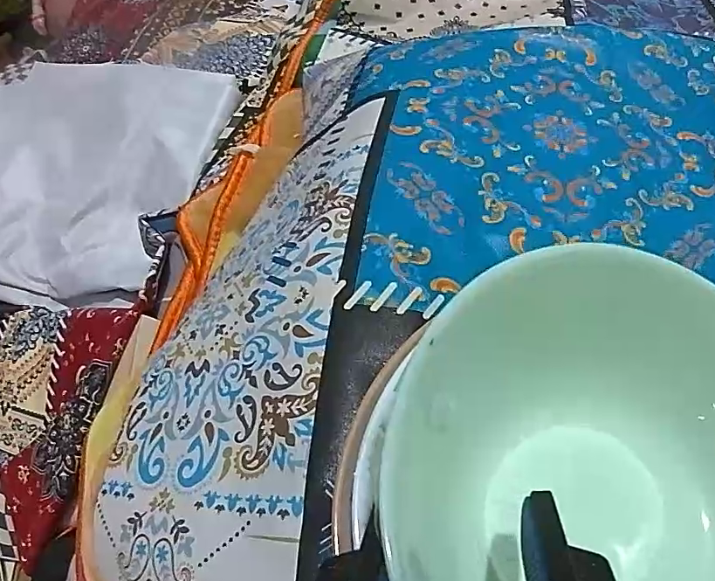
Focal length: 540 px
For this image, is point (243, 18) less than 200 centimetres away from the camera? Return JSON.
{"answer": true}
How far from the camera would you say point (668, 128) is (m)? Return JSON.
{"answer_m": 0.272}
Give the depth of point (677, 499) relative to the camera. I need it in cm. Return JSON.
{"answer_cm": 12.9}
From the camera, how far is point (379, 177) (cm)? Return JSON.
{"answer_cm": 24.4}
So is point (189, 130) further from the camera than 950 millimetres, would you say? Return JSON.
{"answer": false}
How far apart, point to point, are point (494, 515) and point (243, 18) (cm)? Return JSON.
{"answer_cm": 71.2}
